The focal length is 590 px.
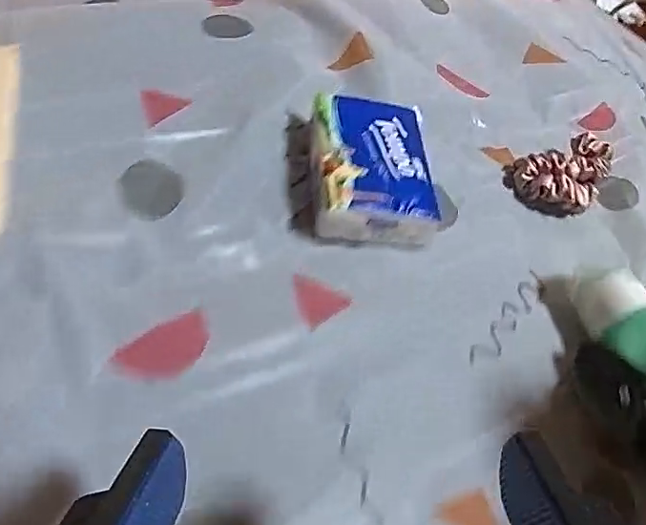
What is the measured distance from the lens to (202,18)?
1.104ft

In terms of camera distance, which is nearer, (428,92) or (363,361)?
(363,361)

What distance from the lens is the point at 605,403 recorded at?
221mm

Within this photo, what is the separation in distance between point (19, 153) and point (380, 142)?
165 mm

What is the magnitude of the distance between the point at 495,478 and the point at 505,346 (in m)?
0.063

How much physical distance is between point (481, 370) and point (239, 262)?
111 millimetres

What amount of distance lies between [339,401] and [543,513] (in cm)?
13.2

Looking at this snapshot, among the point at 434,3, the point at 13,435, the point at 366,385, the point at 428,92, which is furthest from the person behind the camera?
the point at 434,3

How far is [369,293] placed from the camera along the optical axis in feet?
0.814

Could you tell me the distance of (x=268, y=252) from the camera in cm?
24.5

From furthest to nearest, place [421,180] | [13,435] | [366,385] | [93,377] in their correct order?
1. [421,180]
2. [366,385]
3. [93,377]
4. [13,435]

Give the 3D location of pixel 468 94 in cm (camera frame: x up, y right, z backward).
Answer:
(10.8, 9.2, -35.6)

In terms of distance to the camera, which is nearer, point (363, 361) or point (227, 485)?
point (227, 485)

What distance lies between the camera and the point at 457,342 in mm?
246

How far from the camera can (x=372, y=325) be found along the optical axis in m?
0.239

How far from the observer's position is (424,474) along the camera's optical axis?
206 mm

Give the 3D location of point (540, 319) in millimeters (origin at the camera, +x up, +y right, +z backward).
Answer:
(-27, 104, -267)

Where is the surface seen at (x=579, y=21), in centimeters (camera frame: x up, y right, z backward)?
(21.8, 22.7, -45.8)

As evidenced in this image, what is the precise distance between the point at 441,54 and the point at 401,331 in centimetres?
22.1

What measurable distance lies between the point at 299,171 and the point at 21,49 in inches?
6.81

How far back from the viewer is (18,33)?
0.940 ft

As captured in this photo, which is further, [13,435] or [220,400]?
[220,400]

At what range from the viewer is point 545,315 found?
0.269m
